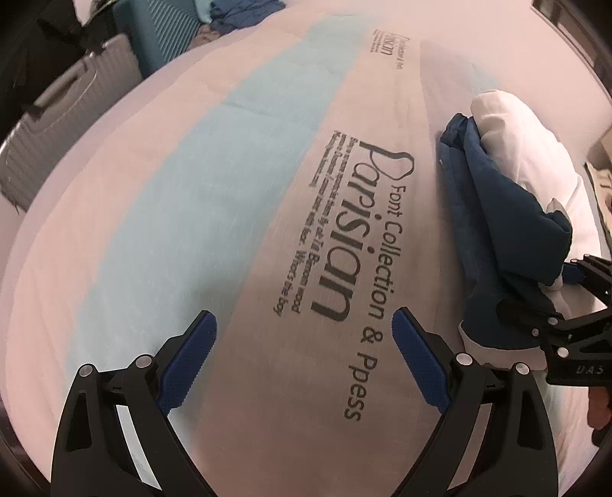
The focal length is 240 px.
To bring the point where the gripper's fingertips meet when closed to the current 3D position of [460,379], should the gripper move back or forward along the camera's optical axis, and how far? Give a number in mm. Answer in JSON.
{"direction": "back", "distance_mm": 74}

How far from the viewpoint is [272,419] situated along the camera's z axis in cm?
12.0

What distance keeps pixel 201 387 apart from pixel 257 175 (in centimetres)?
18.0

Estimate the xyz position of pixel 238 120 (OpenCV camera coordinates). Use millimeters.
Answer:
(-78, -156, 242)

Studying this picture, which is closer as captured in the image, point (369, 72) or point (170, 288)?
point (170, 288)

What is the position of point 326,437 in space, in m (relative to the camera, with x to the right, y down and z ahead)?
(0.014, 0.119, 0.117)

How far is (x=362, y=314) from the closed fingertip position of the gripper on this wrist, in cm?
5.0

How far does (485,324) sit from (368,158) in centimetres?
18.9

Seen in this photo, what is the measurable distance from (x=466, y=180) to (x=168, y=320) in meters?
0.291

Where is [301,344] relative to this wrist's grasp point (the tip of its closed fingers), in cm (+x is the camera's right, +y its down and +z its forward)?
(-0.2, 2.5, 1.6)

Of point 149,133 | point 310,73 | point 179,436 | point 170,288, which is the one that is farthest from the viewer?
point 310,73

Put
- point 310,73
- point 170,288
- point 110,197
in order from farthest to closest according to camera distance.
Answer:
point 310,73
point 110,197
point 170,288

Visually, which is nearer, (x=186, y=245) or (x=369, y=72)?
(x=186, y=245)

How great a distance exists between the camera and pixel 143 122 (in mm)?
244

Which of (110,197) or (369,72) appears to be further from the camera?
(369,72)

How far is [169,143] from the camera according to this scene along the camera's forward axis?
22.3cm

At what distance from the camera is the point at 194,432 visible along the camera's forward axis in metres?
0.108

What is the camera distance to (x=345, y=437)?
0.117 metres

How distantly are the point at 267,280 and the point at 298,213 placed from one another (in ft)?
0.201

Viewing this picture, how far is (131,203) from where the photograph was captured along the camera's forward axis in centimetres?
18.7

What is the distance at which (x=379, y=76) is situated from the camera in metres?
0.318

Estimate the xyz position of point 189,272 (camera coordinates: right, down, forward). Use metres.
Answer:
(-0.086, 0.015, 0.162)

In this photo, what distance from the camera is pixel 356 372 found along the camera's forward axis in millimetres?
140

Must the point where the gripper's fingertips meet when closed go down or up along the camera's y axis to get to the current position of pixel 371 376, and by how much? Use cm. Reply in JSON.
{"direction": "down", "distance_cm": 4.9}

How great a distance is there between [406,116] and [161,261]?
1.114ft

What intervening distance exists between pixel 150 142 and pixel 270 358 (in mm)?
278

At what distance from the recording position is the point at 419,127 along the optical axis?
0.858 feet
